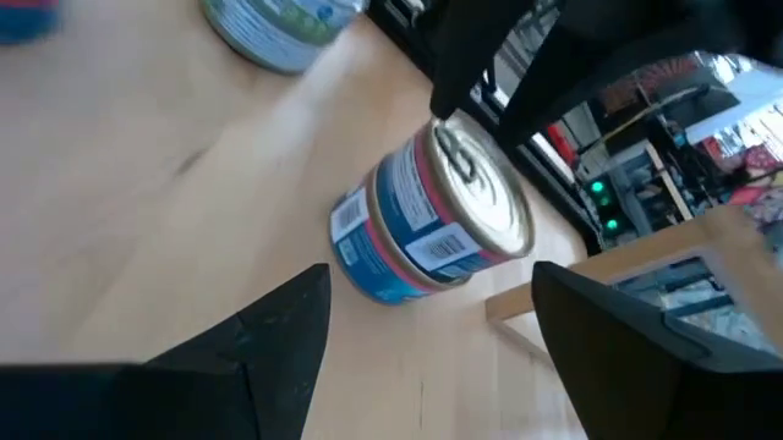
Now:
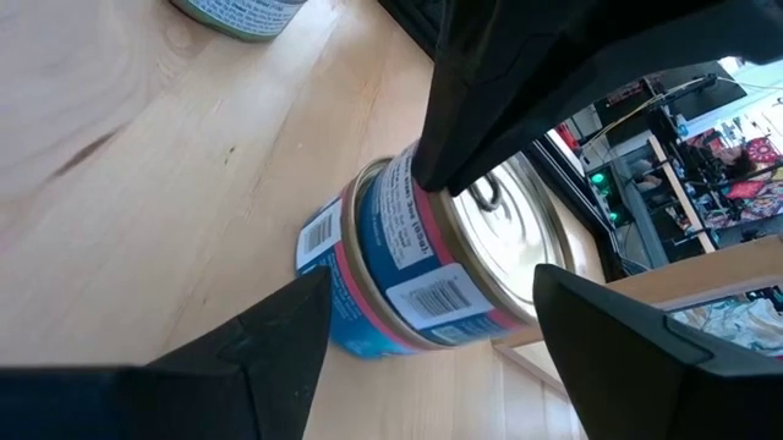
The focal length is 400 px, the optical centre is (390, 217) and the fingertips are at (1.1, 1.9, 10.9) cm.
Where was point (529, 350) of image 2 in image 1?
[518, 320]
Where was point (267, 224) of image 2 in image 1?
[307, 215]
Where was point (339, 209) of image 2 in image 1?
[364, 194]
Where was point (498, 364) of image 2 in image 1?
[493, 337]
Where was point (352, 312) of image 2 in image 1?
[381, 267]
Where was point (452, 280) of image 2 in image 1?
[452, 234]
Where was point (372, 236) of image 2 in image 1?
[391, 210]
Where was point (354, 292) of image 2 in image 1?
[381, 252]
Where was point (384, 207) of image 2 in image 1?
[398, 188]
